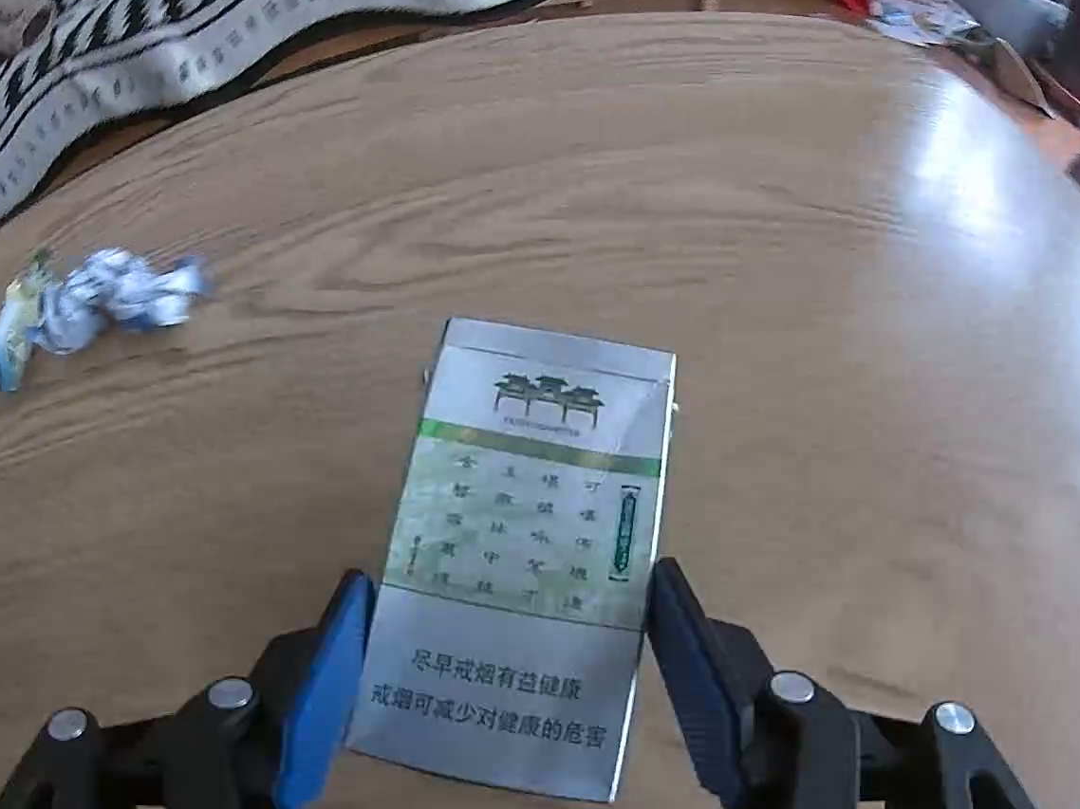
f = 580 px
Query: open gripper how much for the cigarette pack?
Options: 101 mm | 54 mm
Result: 54 mm
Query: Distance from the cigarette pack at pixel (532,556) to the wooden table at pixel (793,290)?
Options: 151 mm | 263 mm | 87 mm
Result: 151 mm
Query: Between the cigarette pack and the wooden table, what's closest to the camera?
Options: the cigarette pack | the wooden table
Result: the cigarette pack
